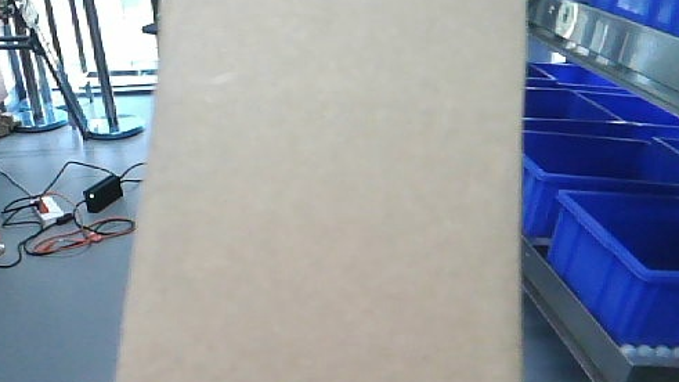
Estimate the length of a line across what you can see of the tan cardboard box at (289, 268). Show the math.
True span: about 4.6 cm
Opposite edges: (130, 267), (518, 270)
Apparent span = sqrt((518 - 130)^2 + (270 - 267)^2) = 388 px
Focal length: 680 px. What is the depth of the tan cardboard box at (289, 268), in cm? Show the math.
Distance from the camera = focal length * true span / apparent span = 680 * 4.6 / 388 = 8.1 cm
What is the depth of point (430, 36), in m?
0.086
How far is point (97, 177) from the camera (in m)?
2.984
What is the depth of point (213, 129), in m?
0.084
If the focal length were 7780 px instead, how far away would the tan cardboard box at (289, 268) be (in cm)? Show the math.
Distance from the camera = focal length * true span / apparent span = 7780 * 4.6 / 388 = 92.2 cm
